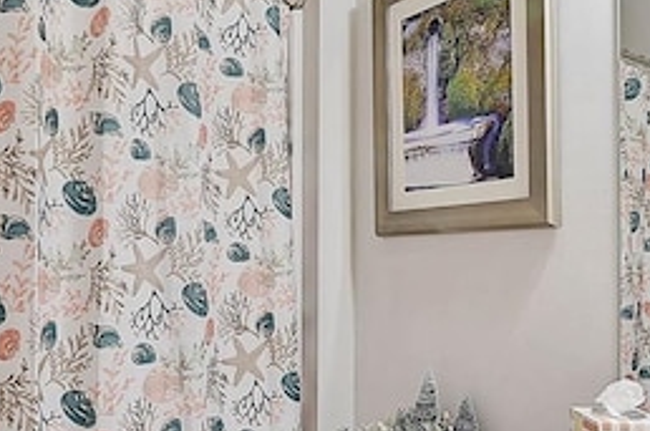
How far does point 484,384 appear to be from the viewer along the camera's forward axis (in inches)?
60.5

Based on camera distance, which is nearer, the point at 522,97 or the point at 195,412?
the point at 522,97

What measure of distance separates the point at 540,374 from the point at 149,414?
0.89 meters

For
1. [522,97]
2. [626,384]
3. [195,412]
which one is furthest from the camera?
[195,412]

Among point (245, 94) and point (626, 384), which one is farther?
point (245, 94)

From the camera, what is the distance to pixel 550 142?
4.60 feet

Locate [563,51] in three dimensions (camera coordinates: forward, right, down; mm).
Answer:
(1424, 445, -305)

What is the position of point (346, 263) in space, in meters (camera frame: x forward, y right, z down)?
(1.95, 0.05, 0.13)

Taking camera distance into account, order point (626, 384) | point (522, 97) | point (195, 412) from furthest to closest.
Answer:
point (195, 412) → point (522, 97) → point (626, 384)

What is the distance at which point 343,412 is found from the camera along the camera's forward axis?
193 centimetres

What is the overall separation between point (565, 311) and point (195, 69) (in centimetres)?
104

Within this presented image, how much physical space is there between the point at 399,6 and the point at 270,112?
423 millimetres

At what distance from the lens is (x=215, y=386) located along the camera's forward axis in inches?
70.5

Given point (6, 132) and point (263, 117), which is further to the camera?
point (263, 117)

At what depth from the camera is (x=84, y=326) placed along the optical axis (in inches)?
64.4

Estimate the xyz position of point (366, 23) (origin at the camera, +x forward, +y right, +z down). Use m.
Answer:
(1.95, 0.10, -0.50)

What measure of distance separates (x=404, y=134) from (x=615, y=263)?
637mm

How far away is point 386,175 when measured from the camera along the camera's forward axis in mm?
1823

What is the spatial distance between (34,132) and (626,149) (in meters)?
1.20

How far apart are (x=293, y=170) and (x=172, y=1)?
53cm

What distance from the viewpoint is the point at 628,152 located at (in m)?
1.30

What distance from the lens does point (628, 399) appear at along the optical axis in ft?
3.81

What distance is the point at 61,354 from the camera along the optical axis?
5.30 ft
